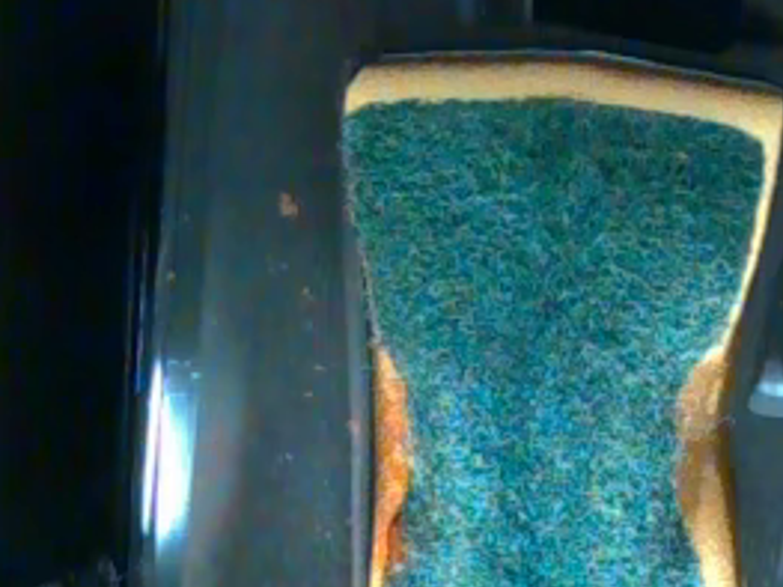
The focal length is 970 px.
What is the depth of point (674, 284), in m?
0.116
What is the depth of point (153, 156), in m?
0.149
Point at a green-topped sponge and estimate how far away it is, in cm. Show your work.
Position in the image: (549, 415)
Opposite edges: (369, 400), (722, 431)
Apparent size = √((722 − 369)² + (431 − 400)²) = 354 px
Physical size ≈ 4.5 cm
Depth = focal length × physical size ÷ apparent size = 970 × 4.5 ÷ 354 = 12.3 cm
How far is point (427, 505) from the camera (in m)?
0.125
